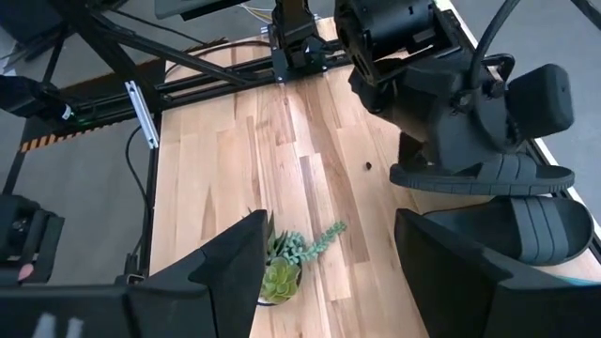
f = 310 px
From the lens, the black slide at (481, 176) is about 420 mm away.
The left/right displacement of the black slide at (481, 176) relative to the tool tip is 233 mm right.
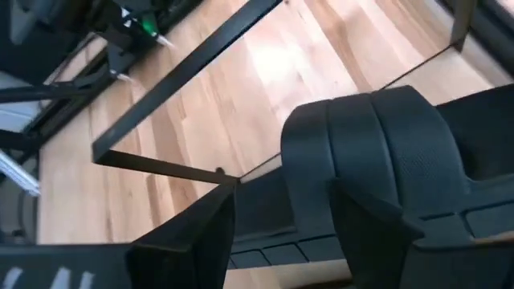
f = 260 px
From the lens, the wide strap at (322, 200) is about 112 mm away.
The left/right displacement of the wide strap at (322, 200) relative to the tool tip is 16 mm right.
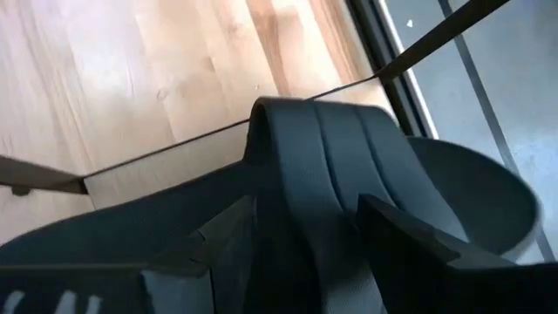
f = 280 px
From the lens, the wide strap at (327, 174) is about 119 mm away.
The left/right displacement of the wide strap at (327, 174) relative to the tool tip is 8 mm right.
